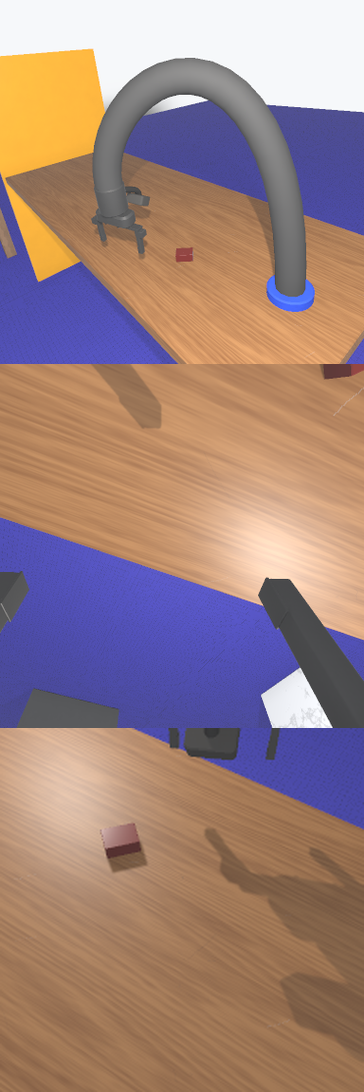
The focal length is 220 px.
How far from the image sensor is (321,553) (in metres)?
0.194

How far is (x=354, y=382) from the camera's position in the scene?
0.130 m

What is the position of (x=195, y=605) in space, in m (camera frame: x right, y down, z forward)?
(0.036, 0.277, 1.116)

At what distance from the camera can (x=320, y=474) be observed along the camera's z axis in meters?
0.157

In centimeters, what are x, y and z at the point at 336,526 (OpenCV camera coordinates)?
(10.2, -1.5, 18.1)

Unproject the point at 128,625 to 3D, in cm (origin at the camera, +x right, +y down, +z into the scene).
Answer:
(-30.8, 41.6, 116.4)

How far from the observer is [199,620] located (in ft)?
3.878

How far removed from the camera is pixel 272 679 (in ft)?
5.031

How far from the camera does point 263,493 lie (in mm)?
159

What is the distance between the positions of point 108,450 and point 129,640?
1.276 meters

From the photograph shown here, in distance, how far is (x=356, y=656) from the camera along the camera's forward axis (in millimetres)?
1437

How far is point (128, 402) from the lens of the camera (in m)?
0.117

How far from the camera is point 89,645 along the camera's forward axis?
4.073 ft
